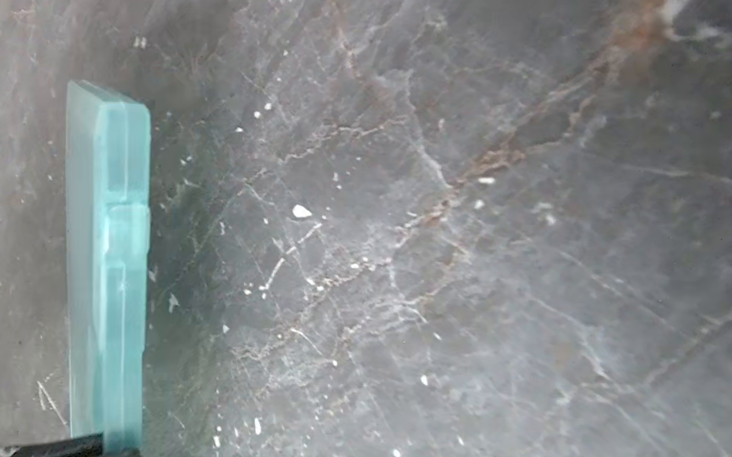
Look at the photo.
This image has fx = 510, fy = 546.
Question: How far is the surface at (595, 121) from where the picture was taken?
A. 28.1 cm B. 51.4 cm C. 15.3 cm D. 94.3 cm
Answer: C. 15.3 cm

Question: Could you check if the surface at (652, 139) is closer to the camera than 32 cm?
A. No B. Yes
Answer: B. Yes

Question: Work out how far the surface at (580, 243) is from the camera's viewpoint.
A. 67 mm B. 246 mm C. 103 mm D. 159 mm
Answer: D. 159 mm

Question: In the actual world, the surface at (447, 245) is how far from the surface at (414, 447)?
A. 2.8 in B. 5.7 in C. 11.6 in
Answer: A. 2.8 in

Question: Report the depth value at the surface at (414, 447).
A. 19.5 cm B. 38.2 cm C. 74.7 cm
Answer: A. 19.5 cm

